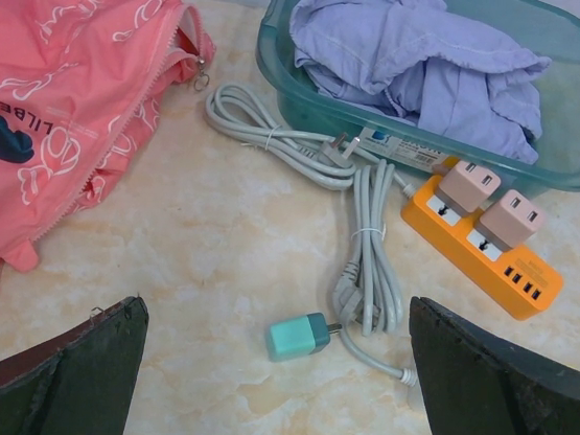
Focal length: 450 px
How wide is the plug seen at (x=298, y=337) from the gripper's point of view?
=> Something like 1 inch.
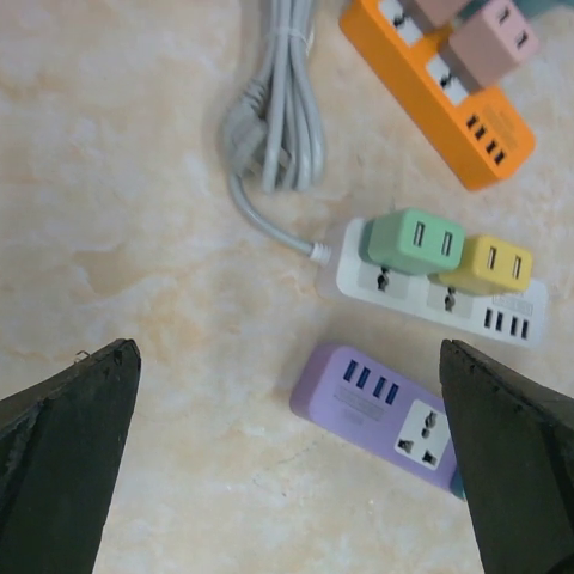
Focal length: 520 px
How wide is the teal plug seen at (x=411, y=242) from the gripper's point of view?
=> Something like 2 inches.
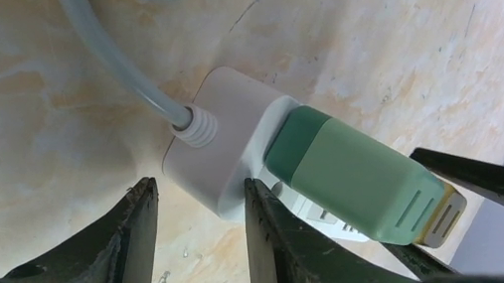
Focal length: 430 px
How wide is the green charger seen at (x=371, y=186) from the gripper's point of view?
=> Something like 1 inch.
